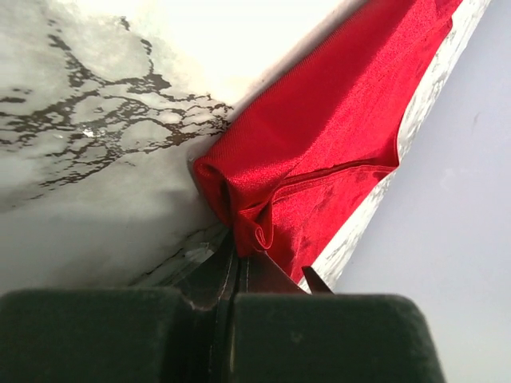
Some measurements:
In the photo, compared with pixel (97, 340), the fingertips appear higher.
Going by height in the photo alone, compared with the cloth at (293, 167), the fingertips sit lower.
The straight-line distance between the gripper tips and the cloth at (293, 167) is 0.046 m.
